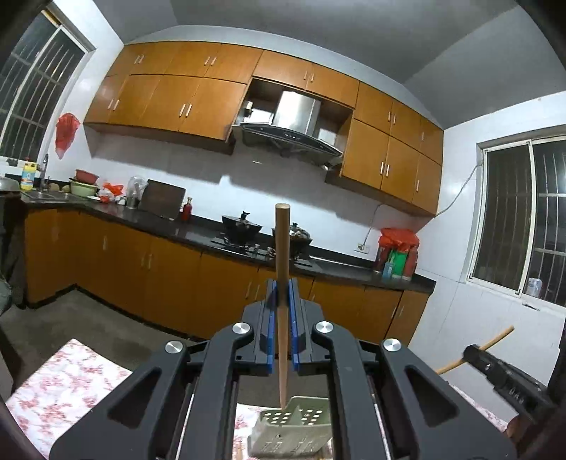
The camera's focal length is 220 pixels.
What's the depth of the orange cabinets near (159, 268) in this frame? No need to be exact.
Approximately 4 ft
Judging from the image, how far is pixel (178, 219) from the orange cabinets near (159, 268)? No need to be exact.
Approximately 2 ft
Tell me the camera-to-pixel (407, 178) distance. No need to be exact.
Approximately 6 ft
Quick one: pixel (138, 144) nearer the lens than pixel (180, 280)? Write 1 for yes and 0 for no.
0
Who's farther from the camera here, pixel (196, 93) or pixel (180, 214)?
Pixel (180, 214)
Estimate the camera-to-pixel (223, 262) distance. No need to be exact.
Approximately 4 ft
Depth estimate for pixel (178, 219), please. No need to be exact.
Approximately 6 ft
